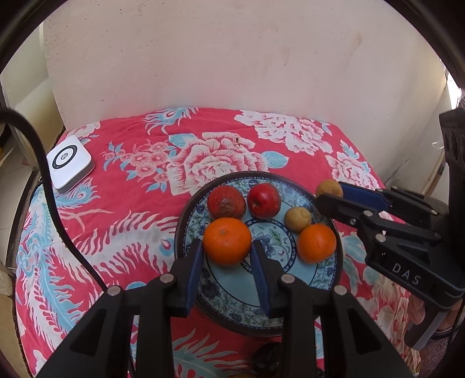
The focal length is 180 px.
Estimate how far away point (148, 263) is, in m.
0.123
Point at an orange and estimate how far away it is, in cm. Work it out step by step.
Pixel: (226, 242)
Opposite edges: (202, 241), (251, 241)
Size in the image = 251 - 202 = 49 px
Physical size ≈ 3.2 cm
Distance from the camera = focal length * physical size / size in the image = 180 * 3.2 / 49 = 11.8 cm
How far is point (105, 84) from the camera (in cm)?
17.2
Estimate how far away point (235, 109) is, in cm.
27.2
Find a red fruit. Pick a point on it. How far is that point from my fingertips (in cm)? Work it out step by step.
Where the fingertips would meet: at (224, 245), depth ≈ 13.1 cm
Red fruit: at (264, 200), depth ≈ 14.2 cm
Ahead = object depth - fingertip depth = 14.2 - 13.1 = 1.1 cm
Right of the fingertips ≈ 3.2 cm
Down from the fingertips ≈ -3.4 cm
Distance = sqrt(ahead^2 + right^2 + down^2) = sqrt(1.1^2 + 3.2^2 + (-3.4)^2) = 4.8 cm
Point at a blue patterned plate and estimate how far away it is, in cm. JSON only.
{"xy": [226, 294], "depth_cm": 11.6}
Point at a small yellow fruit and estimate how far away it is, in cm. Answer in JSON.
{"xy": [298, 218], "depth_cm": 14.4}
